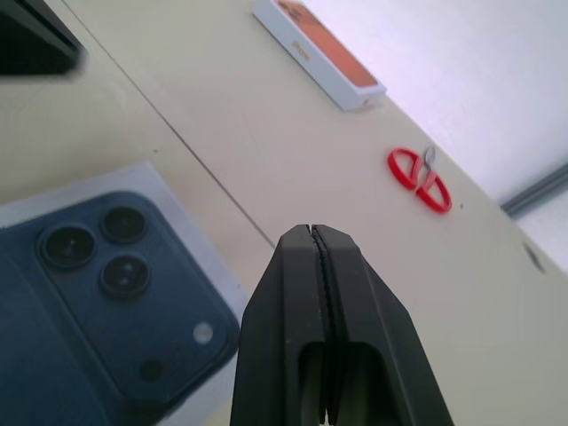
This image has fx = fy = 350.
**Can you tell me which is farther away, pixel (160,281) or pixel (19,57)?**
Pixel (160,281).

**Can you tell me which is farther away, pixel (121,61) or pixel (182,329)?**
Pixel (121,61).

**Can you tell me which is farther away, pixel (21,190) or pixel (327,54)?**
Pixel (327,54).

**Checking: how far is pixel (247,252) from my camera right now (cm)? No need to be exact. Spell it out.**
Twenty-one centimetres.

